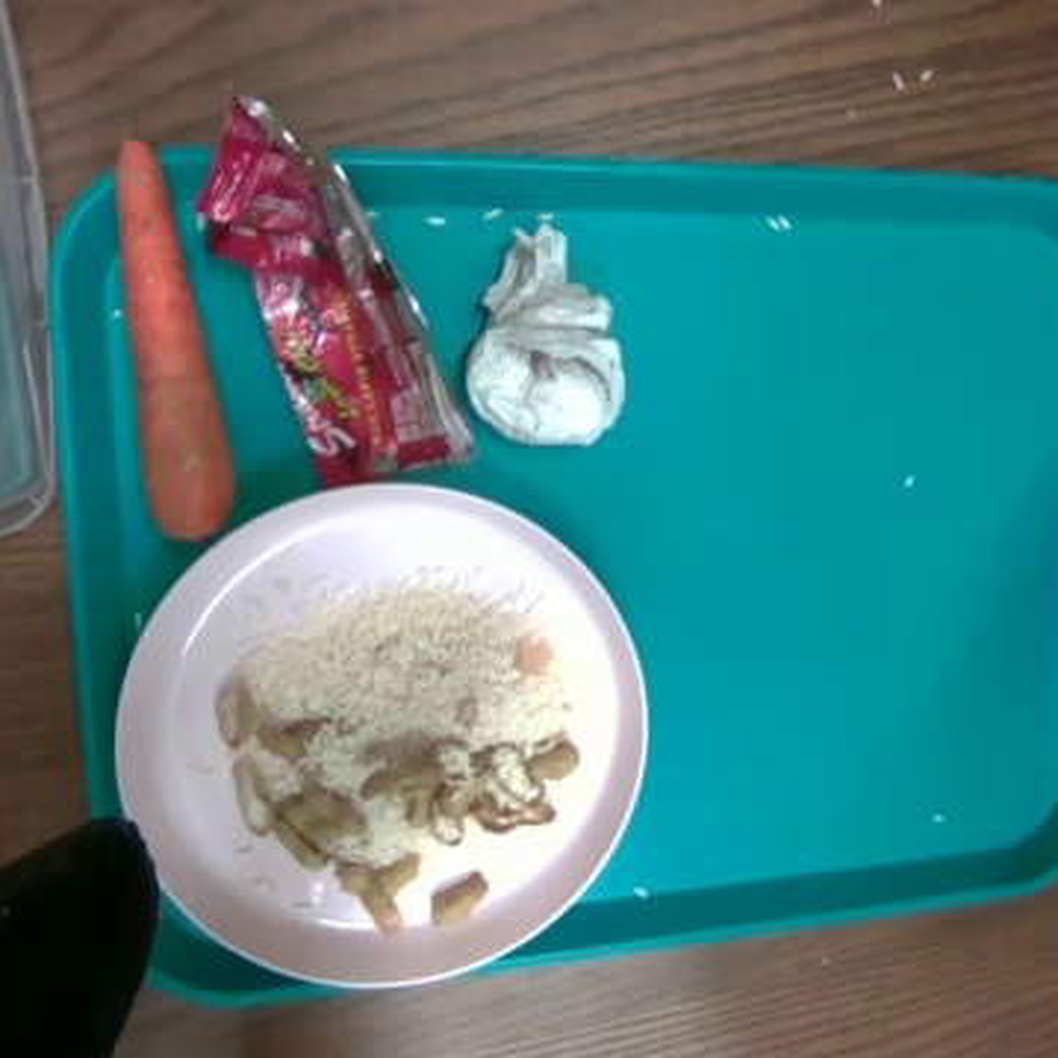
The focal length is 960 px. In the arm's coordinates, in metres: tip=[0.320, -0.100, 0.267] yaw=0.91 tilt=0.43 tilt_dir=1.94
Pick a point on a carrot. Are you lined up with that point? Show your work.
Carrot: at (181, 414)
Where the gripper would land: (441, 562)
Error right in the picture ~ -0.084 m
Error up in the picture ~ 0.051 m
Picture right, in the arm's axes = (cos(yaw), sin(yaw)) = (cos(0.91), sin(0.91)) = (0.614, 0.790)
Picture up, in the arm's axes = (-sin(yaw), cos(yaw)) = (-0.790, 0.614)
Move = error right * picture right + error up * picture up = -0.084 * (0.614, 0.790) + 0.051 * (-0.790, 0.614) = (-0.092, -0.035) m
Goal = tip + move = (0.320, -0.100) + (-0.092, -0.035) = (0.228, -0.135) m
Distance to move = sqrt((-0.092)**2 + (-0.035)**2) = 0.098 m
Lined up (within 0.02 m)? 0.098 >= 0.02, so no
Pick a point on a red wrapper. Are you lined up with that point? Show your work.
Red wrapper: at (287, 222)
Where the gripper would land: (441, 562)
Error right in the picture ~ -0.050 m
Error up in the picture ~ 0.111 m
Picture right, in the arm's axes = (cos(yaw), sin(yaw)) = (cos(0.91), sin(0.91)) = (0.614, 0.790)
Picture up, in the arm's axes = (-sin(yaw), cos(yaw)) = (-0.790, 0.614)
Move = error right * picture right + error up * picture up = -0.050 * (0.614, 0.790) + 0.111 * (-0.790, 0.614) = (-0.118, 0.029) m
Goal = tip + move = (0.320, -0.100) + (-0.118, 0.029) = (0.202, -0.071) m
Distance to move = sqrt((-0.118)**2 + 0.029**2) = 0.122 m
Lined up (within 0.02 m)? 0.122 >= 0.02, so no
